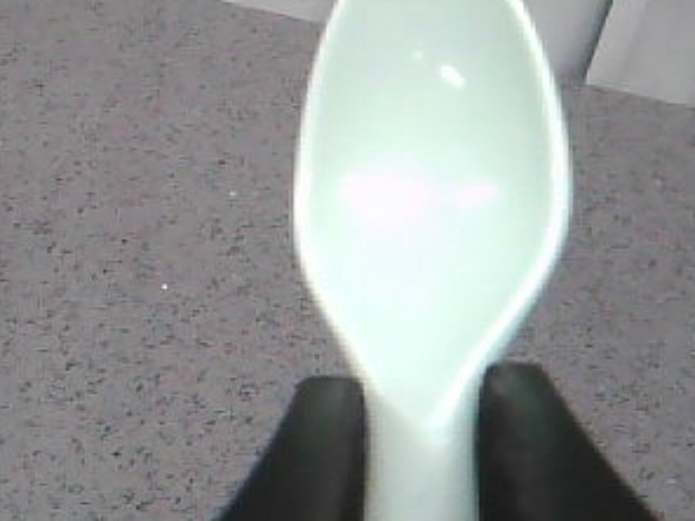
(1) Give the 3D distance separating point [390, 212] and point [510, 245].
Solution: roughly 1.7 cm
(2) Along the viewing direction, how far away is point [609, 249]?
Solution: roughly 59.7 cm
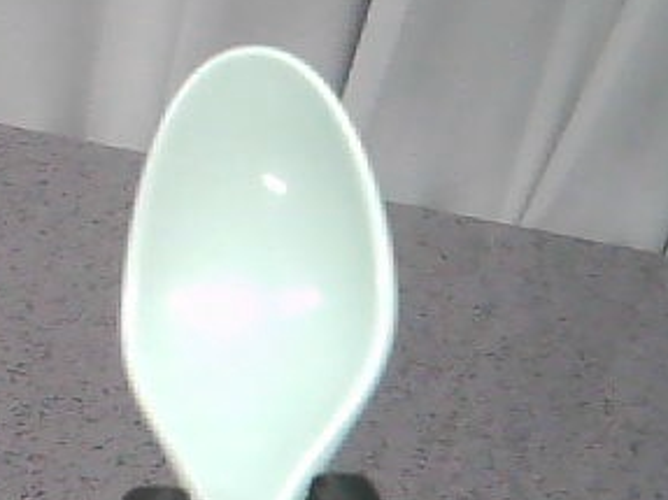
(3) Give the 3D distance separating point [548, 333] and point [345, 398].
Solution: roughly 52.1 cm
(4) Along the viewing direction, how far away is point [548, 333]?
Solution: roughly 65.3 cm
